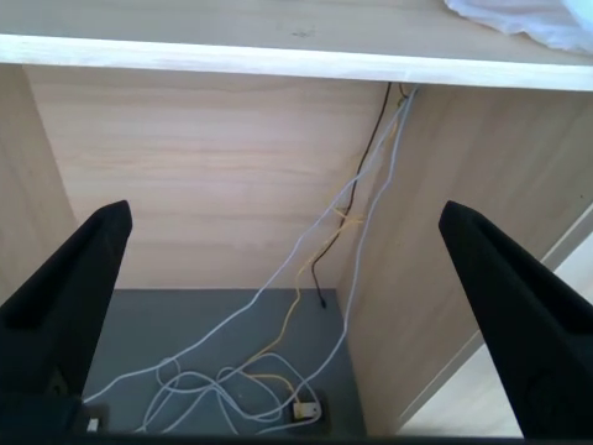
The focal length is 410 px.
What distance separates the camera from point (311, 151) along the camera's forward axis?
3.025 ft

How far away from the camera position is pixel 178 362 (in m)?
1.067

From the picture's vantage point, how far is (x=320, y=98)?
0.834 m

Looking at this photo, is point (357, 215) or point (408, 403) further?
point (357, 215)

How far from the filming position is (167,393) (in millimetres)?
1015

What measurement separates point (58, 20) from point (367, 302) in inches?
35.98

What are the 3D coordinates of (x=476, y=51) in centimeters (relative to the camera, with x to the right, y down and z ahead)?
(13.5, -12.9, 31.9)

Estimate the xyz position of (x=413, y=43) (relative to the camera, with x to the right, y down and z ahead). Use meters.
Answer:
(0.087, -0.134, 0.314)

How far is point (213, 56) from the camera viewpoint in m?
0.275

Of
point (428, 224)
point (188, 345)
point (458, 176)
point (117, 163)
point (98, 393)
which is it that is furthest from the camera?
point (188, 345)

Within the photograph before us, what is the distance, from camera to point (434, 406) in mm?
783

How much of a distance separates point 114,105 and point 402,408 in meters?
0.856

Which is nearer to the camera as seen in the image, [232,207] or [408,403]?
[408,403]

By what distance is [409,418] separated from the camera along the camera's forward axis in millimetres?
829

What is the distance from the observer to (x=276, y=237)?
1.113 meters

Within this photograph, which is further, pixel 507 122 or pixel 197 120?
pixel 197 120

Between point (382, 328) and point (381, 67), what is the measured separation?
765mm

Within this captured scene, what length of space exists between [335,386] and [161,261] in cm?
59.2

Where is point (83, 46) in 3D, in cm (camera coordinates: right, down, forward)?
(-14.1, -11.7, 25.6)

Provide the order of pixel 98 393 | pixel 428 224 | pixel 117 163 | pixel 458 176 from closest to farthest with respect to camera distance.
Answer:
1. pixel 458 176
2. pixel 428 224
3. pixel 117 163
4. pixel 98 393

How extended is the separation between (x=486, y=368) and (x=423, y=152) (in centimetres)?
39.2

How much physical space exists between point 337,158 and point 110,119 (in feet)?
1.646

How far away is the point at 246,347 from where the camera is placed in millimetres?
1118
